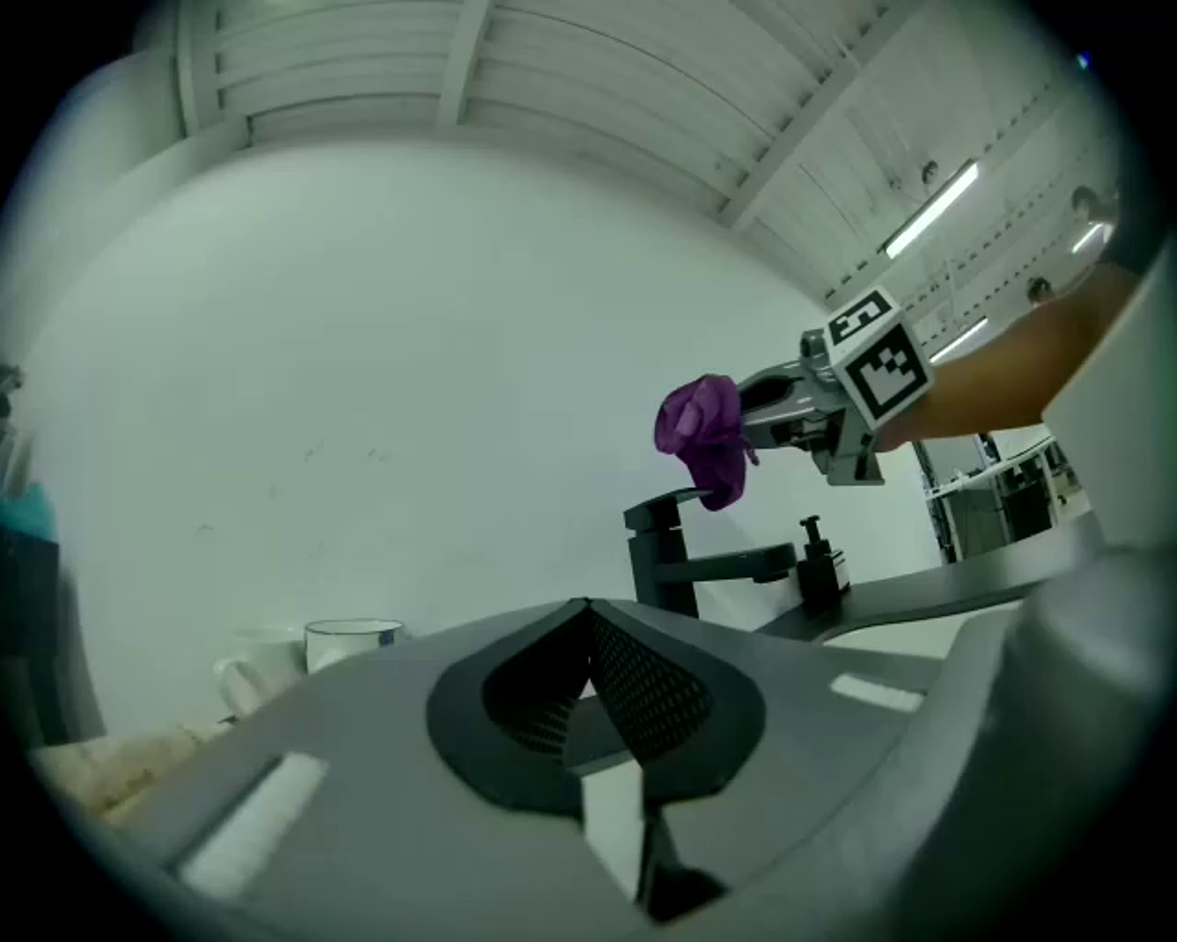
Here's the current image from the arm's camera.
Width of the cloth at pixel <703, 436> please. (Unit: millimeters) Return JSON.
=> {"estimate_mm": 67}
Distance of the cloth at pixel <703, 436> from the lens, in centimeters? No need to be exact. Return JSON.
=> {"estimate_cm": 22}
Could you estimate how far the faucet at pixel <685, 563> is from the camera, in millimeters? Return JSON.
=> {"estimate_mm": 209}
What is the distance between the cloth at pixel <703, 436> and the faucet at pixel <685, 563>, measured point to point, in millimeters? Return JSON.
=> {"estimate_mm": 105}
